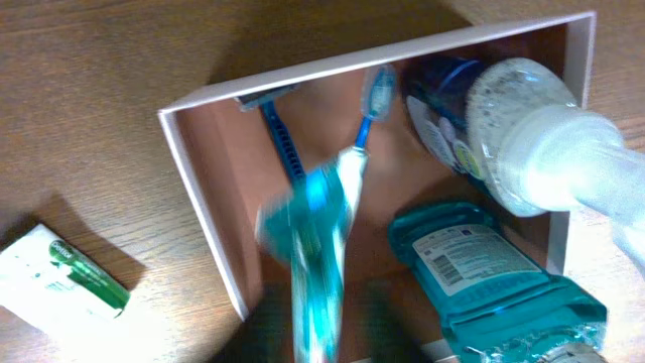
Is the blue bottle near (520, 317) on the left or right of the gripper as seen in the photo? right
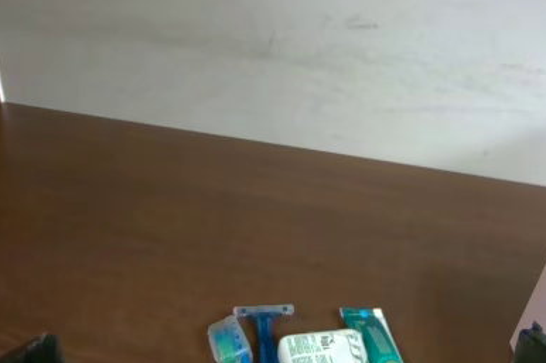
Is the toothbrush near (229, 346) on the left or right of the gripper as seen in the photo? left
